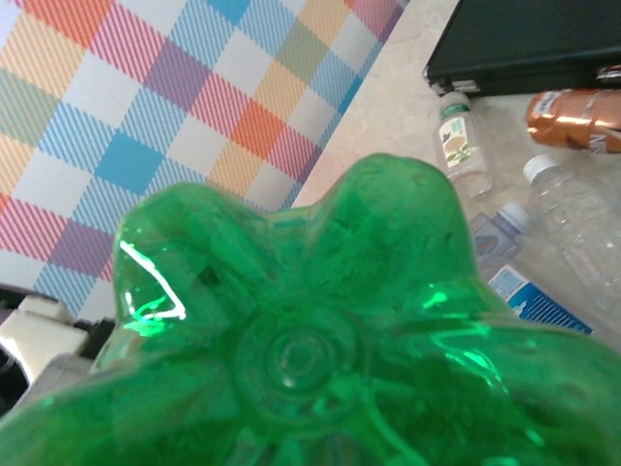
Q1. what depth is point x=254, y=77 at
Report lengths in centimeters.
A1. 71.5 cm

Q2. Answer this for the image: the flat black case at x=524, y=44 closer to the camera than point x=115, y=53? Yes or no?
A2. yes

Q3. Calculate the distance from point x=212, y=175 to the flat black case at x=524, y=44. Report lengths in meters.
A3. 0.540 m

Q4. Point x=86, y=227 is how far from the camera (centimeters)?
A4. 66.5 cm

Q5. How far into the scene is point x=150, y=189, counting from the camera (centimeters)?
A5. 69.3 cm

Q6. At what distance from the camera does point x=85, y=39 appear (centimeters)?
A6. 57.6 cm

